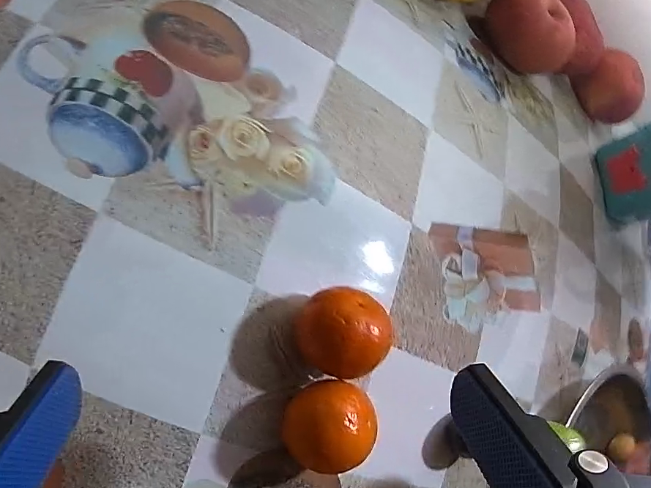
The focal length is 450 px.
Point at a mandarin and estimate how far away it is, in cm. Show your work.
Pixel: (343, 330)
Endpoints: (317, 368), (369, 295)
Size in the image = √((369 − 317)² + (368 − 295)²) = 90 px
Physical size ≈ 3.4 cm
Depth = focal length × physical size / size in the image = 450 × 3.4 / 90 = 17.0 cm
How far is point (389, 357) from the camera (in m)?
0.198
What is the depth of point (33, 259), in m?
0.147
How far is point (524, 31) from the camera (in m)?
0.261
